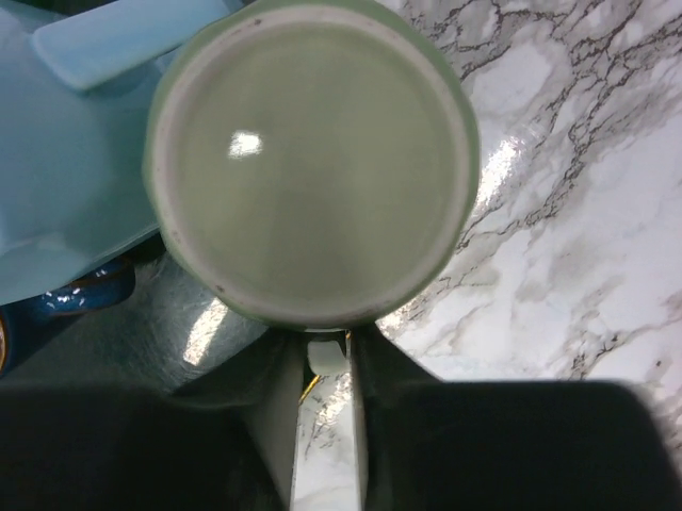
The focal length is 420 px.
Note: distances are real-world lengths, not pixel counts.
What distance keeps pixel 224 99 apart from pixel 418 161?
0.161 feet

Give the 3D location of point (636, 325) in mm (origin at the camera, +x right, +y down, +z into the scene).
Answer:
(152, 35, 214)

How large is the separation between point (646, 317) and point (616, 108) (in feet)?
0.355

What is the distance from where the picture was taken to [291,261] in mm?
108

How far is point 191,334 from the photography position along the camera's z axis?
8.42 inches

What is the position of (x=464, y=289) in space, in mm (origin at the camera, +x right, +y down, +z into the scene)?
(60, 16, 208)

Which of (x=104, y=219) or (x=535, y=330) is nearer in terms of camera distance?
(x=104, y=219)

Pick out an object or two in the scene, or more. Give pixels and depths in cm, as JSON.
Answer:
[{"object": "mug", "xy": [310, 160], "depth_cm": 10.3}, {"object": "light blue vessel", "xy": [64, 160], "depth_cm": 9.4}]

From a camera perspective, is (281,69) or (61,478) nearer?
(61,478)

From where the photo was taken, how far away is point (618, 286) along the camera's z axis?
207 millimetres

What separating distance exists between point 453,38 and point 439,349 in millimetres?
147

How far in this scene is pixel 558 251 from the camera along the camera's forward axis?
0.659ft

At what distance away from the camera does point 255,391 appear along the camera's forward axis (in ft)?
0.252

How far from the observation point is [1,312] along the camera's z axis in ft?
0.461

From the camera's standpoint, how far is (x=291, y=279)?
0.357 feet

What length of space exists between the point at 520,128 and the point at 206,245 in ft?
0.478

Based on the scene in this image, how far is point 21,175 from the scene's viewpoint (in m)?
0.086

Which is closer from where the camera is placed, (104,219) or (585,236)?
(104,219)
